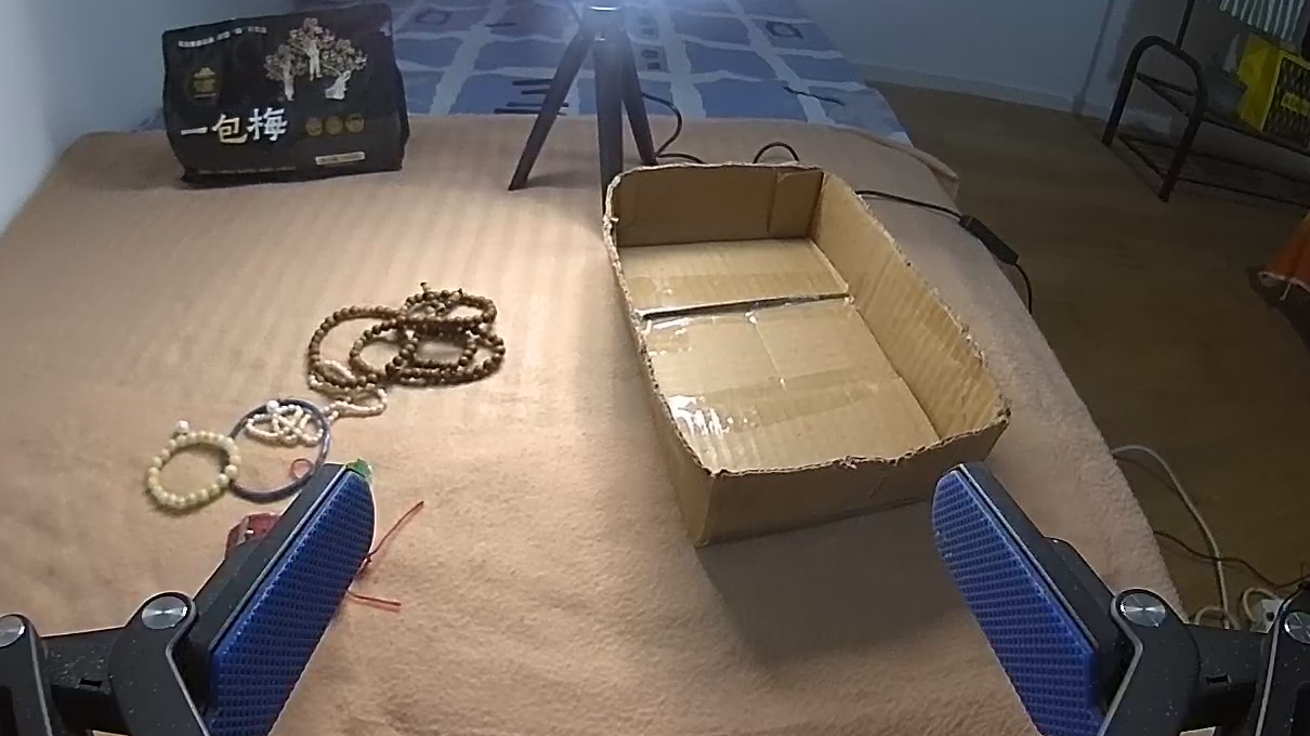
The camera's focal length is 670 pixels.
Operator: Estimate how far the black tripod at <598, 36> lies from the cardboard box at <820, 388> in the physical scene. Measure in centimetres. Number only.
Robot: 28.9
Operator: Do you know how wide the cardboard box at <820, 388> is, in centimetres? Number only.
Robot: 17.7
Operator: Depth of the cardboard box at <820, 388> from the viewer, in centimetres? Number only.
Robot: 38.0
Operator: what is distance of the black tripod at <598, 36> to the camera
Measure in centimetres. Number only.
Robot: 46.3
